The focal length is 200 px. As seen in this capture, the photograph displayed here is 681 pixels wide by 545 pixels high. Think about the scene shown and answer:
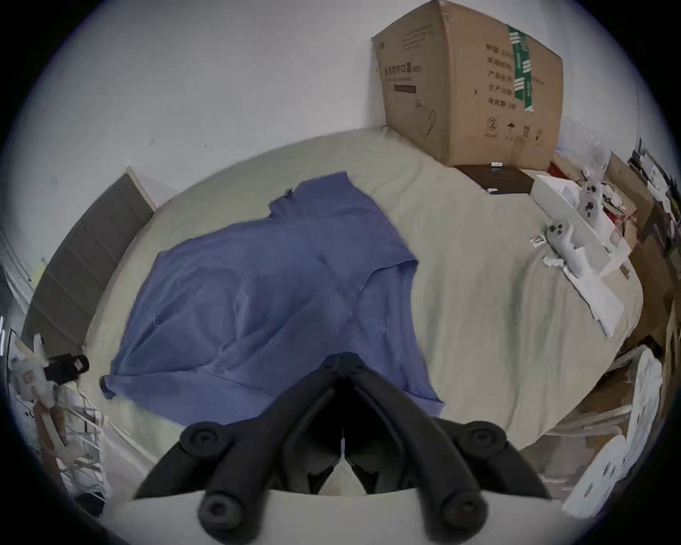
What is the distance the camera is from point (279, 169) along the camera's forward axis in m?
0.622

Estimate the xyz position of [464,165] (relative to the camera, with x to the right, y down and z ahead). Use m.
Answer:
(0.358, -0.309, 0.454)

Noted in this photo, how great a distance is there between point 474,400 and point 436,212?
0.313 meters

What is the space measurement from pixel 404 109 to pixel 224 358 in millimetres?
910

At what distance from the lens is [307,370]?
0.678 feet

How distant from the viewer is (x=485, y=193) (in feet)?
1.176

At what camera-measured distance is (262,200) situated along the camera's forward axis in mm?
490

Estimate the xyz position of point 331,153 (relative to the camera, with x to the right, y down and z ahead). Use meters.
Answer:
(-0.031, -0.423, 0.631)

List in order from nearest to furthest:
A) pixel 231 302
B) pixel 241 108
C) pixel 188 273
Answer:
1. pixel 231 302
2. pixel 188 273
3. pixel 241 108

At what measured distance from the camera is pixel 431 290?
24.7 cm

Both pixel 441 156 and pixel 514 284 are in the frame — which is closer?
pixel 514 284

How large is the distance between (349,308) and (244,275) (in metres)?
0.190

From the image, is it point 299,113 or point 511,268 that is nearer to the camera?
point 511,268

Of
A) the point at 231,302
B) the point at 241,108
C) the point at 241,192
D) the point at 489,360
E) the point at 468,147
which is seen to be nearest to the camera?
the point at 489,360

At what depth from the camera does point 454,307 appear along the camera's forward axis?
22.4cm

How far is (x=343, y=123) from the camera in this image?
32.67 inches

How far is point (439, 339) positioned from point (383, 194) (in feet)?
1.022

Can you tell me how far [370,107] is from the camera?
2.535ft

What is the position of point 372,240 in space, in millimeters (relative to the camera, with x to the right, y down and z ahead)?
(51, -53, 316)

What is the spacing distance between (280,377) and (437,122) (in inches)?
26.76

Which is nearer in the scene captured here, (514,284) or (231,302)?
(514,284)

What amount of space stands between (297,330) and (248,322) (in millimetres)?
80

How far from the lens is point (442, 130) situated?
1.356 ft
